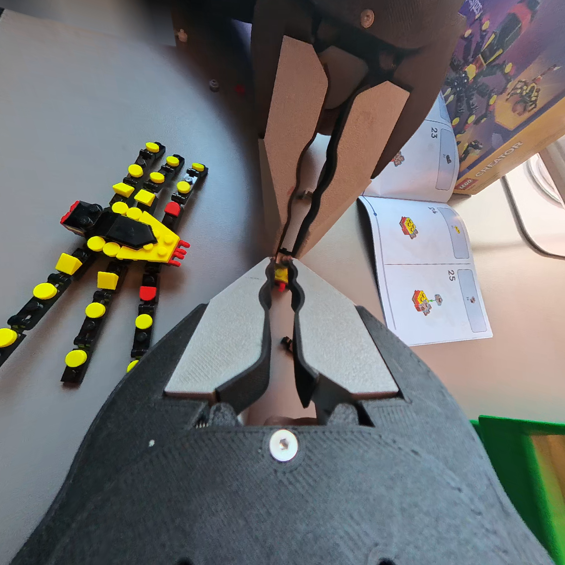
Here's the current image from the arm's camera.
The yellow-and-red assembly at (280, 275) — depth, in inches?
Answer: Looks like 6.1 in.
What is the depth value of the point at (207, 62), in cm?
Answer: The point at (207, 62) sits about 21.8 cm away.
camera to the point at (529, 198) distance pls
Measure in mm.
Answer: 279 mm or so.
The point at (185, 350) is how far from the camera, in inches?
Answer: Estimated at 3.0 in.
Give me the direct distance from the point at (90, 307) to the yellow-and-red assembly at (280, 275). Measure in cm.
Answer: The distance is about 10.6 cm.
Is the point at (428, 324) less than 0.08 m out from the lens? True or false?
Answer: false
